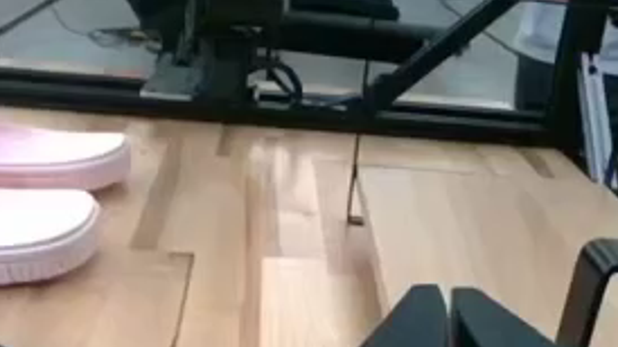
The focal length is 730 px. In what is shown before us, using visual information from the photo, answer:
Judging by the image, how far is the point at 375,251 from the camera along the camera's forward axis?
0.443 meters

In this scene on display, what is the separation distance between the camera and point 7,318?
368 millimetres

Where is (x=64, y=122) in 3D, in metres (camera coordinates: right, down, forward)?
(-0.193, -0.040, 0.605)

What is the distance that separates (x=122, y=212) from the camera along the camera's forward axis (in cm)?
46.8

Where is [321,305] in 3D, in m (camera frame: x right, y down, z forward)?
(0.008, 0.071, 0.393)

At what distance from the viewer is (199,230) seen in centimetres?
45.4

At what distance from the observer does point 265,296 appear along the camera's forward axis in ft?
1.299

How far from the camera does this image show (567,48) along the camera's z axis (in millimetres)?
680

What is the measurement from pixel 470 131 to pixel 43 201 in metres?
0.382

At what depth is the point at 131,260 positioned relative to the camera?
42.0 cm

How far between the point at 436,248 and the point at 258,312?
0.129 meters

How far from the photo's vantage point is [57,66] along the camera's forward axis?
703 mm

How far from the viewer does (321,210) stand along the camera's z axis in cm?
49.0

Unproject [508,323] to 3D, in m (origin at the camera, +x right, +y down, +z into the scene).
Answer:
(0.025, 0.018, 0.087)
